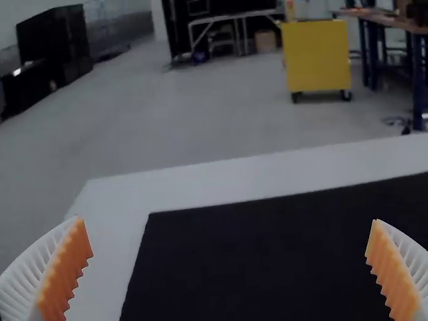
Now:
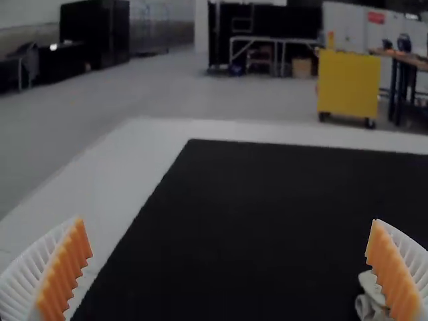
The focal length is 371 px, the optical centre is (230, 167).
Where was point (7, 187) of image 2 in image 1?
out of view
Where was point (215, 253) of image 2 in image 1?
out of view
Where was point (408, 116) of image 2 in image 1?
[384, 76]
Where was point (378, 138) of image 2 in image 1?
[361, 152]
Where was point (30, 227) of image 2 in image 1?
out of view
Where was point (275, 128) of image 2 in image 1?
[243, 162]
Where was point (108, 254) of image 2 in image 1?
out of view
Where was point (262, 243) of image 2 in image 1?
out of view
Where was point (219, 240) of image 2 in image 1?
out of view
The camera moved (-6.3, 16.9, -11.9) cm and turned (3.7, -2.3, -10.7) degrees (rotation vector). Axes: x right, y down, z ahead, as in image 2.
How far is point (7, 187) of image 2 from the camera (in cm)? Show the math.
In image 1: out of view, so can't triangulate
Depth ≈ 231.4 cm
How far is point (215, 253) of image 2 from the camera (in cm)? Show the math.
In image 1: out of view, so can't triangulate
Depth ≈ 46.8 cm
